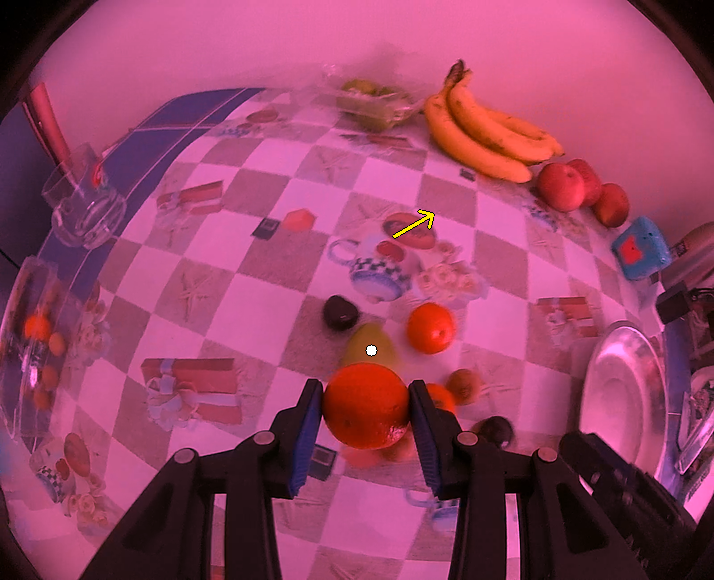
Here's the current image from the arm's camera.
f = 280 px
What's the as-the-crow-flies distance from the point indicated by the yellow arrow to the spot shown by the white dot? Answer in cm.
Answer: approximately 16.9 centimetres
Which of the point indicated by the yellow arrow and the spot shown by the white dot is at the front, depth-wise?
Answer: the spot shown by the white dot
